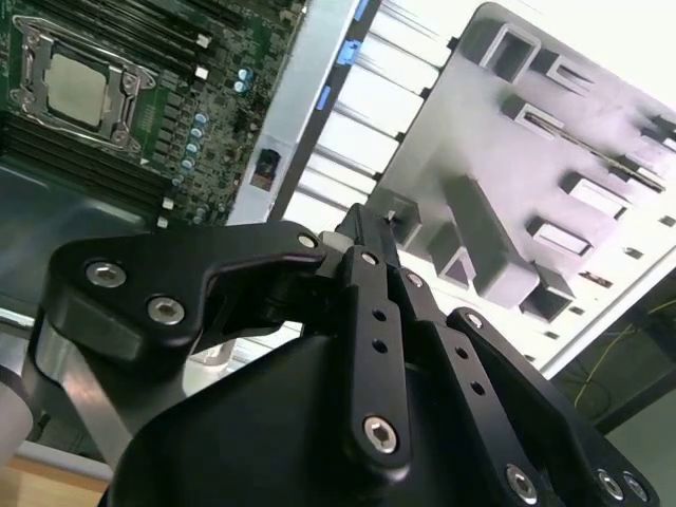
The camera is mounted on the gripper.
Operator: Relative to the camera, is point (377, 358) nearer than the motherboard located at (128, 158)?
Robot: yes
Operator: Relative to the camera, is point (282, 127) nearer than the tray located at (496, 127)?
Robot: yes
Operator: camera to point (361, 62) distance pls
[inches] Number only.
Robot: 12.6
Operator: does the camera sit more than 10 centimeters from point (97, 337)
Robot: no
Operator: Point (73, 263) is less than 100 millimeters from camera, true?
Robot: yes
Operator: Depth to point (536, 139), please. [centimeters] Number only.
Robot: 33.9
